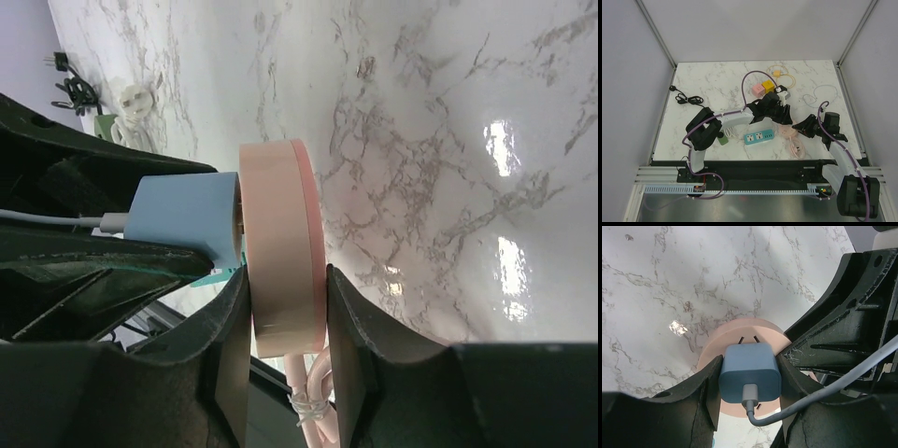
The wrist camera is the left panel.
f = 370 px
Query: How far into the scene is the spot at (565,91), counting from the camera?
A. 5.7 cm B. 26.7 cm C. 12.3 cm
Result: C.
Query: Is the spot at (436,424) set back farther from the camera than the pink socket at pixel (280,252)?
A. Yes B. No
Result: B.
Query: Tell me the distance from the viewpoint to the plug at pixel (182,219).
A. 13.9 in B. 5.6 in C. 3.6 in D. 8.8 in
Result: B.
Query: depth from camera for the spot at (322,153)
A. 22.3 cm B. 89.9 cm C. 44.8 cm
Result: A.
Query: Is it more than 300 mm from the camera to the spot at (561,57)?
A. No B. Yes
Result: A.
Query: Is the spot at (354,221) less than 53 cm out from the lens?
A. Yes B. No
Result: A.
